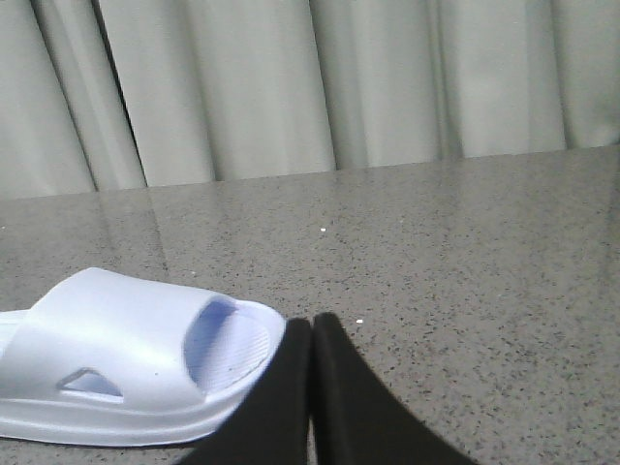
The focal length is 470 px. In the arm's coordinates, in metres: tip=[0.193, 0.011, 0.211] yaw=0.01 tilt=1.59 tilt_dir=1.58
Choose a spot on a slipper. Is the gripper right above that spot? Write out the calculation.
Slipper: pixel (119, 360)
Spot straight below the gripper: below the image
Offset right in the image ≈ -0.096 m
Offset up in the image ≈ 0.087 m
Image right, in the arm's axes = (cos(yaw), sin(yaw)) = (cos(0.01), sin(0.01)) = (1.000, 0.010)
Image up, in the arm's axes = (-sin(yaw), cos(yaw)) = (-0.010, 1.000)
Move = offset right × image right + offset up × image up = -0.096 × (1.000, 0.010) + 0.087 × (-0.010, 1.000) = (-0.097, 0.086) m
New position = tip + move = (0.193, 0.011) + (-0.097, 0.086) = (0.096, 0.097) m
Distance to move = √((-0.097)² + 0.086²) = 0.130 m
Lined up (within 0.02 m)? 0.130 ≥ 0.02, so no
